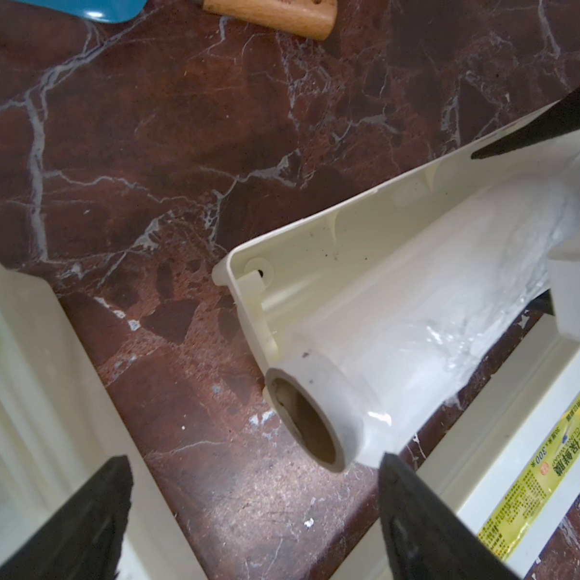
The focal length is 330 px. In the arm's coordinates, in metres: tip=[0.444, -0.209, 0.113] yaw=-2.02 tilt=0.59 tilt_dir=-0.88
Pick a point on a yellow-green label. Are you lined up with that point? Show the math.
Yellow-green label: at (503, 530)
Spot straight below the gripper: (206, 391)
Gap right in the image ≈ 0.184 m
Gap up in the image ≈ -0.088 m
Image right, in the arm's axes = (cos(yaw), sin(yaw)) = (cos(-2.02), sin(-2.02)) = (-0.434, -0.901)
Image up, in the arm's axes = (-sin(yaw), cos(yaw)) = (0.901, -0.434)
Move = gap right · image right + gap up · image up = 0.184 · (-0.434, -0.901) + (-0.088) · (0.901, -0.434) = (-0.159, -0.128) m
Goal = tip + move = (0.444, -0.209) + (-0.159, -0.128) = (0.285, -0.337) m
Distance to move = √((-0.159)² + (-0.128)²) = 0.204 m
Lined up (within 0.02 m)? 0.204 ≥ 0.02, so no
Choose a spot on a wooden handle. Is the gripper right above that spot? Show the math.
Wooden handle: at (284, 19)
Spot straight below the gripper: (206, 391)
Gap right in the image ≈ 0.042 m
Gap up in the image ≈ 0.205 m
Image right, in the arm's axes = (cos(yaw), sin(yaw)) = (cos(-2.02), sin(-2.02)) = (-0.434, -0.901)
Image up, in the arm's axes = (-sin(yaw), cos(yaw)) = (0.901, -0.434)
Move = gap right · image right + gap up · image up = 0.042 · (-0.434, -0.901) + 0.205 · (0.901, -0.434) = (0.166, -0.127) m
Goal = tip + move = (0.444, -0.209) + (0.166, -0.127) = (0.610, -0.336) m
Distance to move = √(0.166² + (-0.127)²) = 0.209 m
Lined up (within 0.02 m)? 0.209 ≥ 0.02, so no
